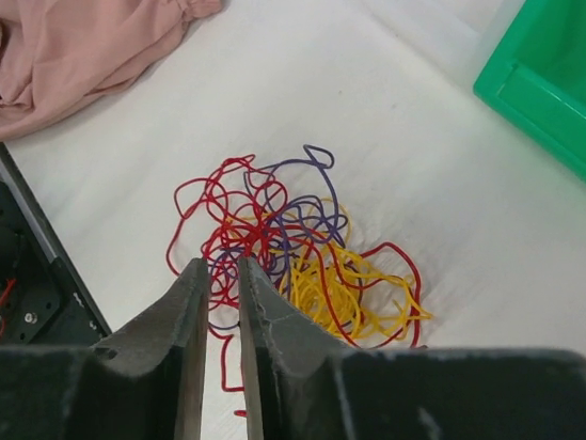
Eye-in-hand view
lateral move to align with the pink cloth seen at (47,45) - left 7.4 in
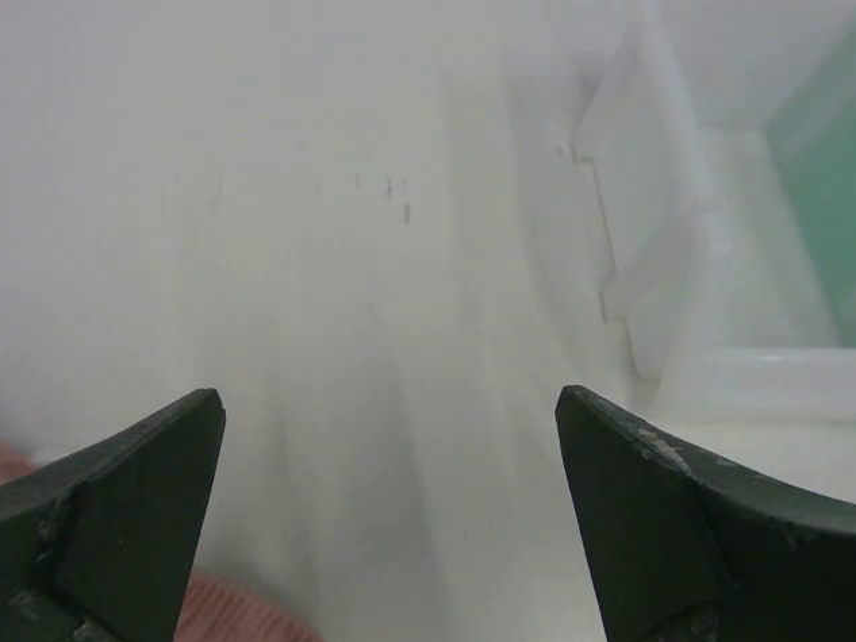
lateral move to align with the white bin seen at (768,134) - right 7.9 in
